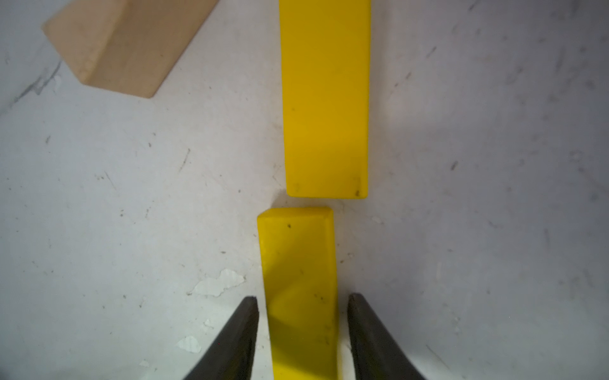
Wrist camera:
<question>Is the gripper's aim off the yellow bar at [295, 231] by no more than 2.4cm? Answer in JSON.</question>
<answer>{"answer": false}</answer>
